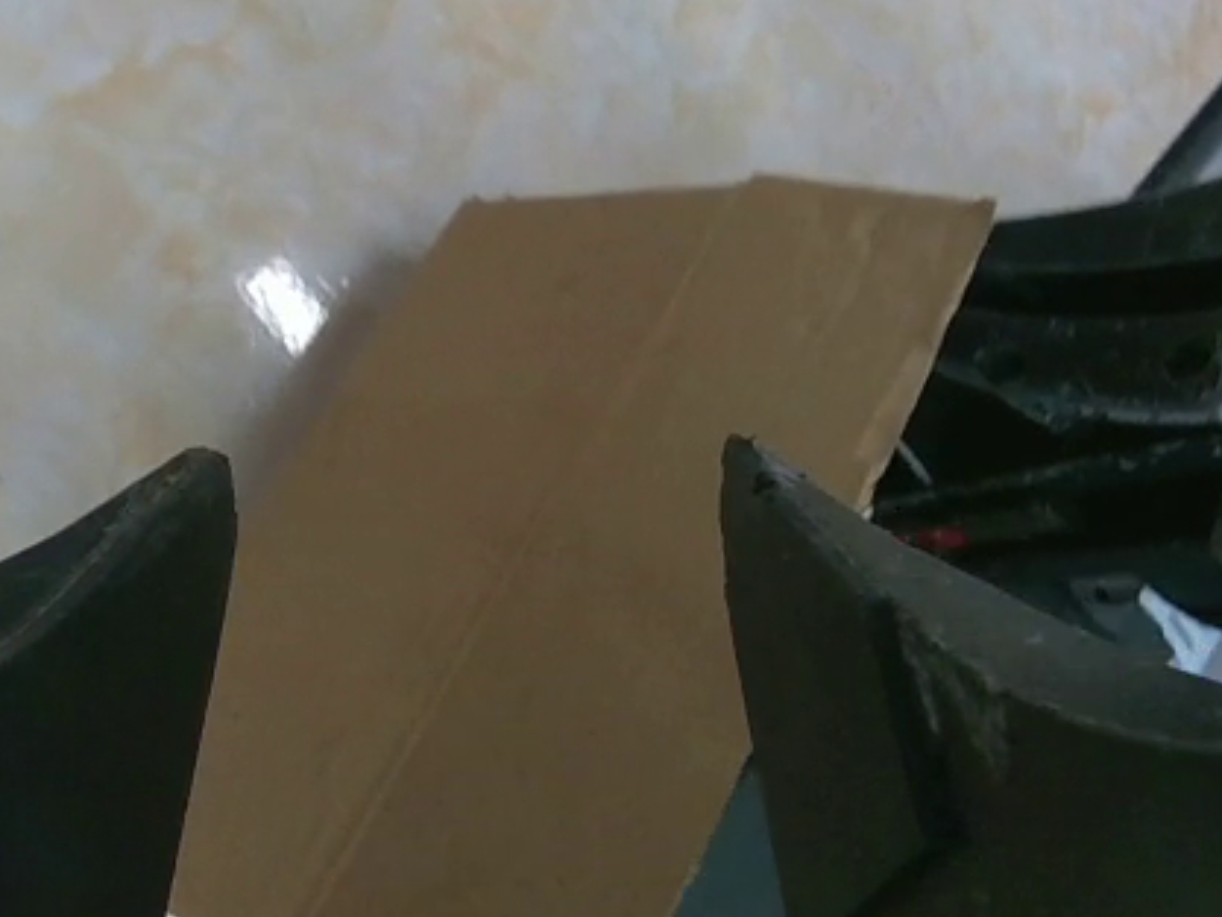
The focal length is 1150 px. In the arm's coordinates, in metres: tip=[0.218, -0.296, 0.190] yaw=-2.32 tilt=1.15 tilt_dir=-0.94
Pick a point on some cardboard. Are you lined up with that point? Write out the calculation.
Cardboard: at (549, 361)
Spot straight below the gripper: (213, 541)
Error right in the image: about 0.052 m
Error up in the image: about 0.035 m
Image right, in the arm's axes = (cos(yaw), sin(yaw)) = (cos(-2.32), sin(-2.32)) = (-0.681, -0.732)
Image up, in the arm's axes = (-sin(yaw), cos(yaw)) = (0.732, -0.681)
Move = error right * image right + error up * image up = 0.052 * (-0.681, -0.732) + 0.035 * (0.732, -0.681) = (-0.010, -0.062) m
Target = tip + move = (0.218, -0.296) + (-0.010, -0.062) = (0.208, -0.358) m
Distance to move = sqrt((-0.010)^2 + (-0.062)^2) = 0.063 m
Lined up (within 0.02 m)? 0.063 >= 0.02, so no
